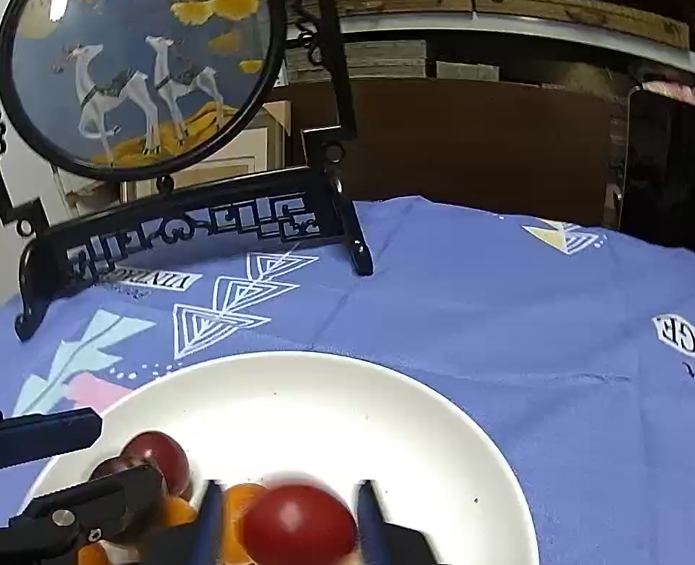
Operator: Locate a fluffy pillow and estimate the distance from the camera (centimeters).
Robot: Can't see any fluffy pillow
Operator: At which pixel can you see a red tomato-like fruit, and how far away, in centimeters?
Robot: 300,529, 9 cm
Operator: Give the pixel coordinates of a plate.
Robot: 433,437
